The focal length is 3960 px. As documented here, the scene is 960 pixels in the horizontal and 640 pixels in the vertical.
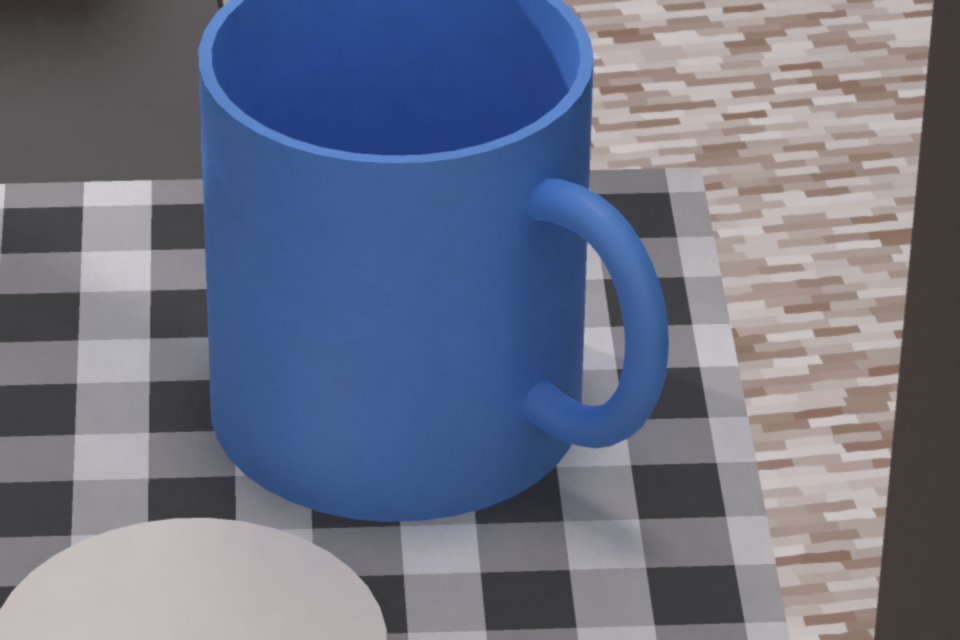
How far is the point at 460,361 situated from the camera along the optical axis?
912 mm

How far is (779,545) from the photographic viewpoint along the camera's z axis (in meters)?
2.170

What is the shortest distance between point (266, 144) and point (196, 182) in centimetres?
16.8

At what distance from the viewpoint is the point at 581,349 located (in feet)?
3.125

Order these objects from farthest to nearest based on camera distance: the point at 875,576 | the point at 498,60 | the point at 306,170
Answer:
1. the point at 875,576
2. the point at 498,60
3. the point at 306,170

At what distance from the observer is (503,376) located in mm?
921

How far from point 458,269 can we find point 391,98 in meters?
0.088

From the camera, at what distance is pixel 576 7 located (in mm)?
2621

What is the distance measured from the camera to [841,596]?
84.07 inches

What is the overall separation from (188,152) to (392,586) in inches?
7.47

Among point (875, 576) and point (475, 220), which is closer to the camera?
point (475, 220)

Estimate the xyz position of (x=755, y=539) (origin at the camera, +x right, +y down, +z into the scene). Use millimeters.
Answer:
(65, 52, 933)

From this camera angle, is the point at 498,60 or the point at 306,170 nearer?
the point at 306,170

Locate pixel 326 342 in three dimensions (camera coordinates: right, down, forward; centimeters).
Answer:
(-3.5, 0.5, 90.8)

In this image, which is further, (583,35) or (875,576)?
(875,576)

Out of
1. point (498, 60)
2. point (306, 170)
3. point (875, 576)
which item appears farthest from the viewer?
point (875, 576)

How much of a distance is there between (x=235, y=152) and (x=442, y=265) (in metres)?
0.053

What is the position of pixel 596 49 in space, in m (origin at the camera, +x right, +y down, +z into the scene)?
(0.076, -0.176, 2.579)

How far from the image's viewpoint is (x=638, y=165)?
8.104 feet

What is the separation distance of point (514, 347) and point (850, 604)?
123.6cm

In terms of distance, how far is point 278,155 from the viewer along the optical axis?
0.885 metres

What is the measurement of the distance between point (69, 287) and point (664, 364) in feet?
0.611

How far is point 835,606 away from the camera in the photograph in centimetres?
212.9
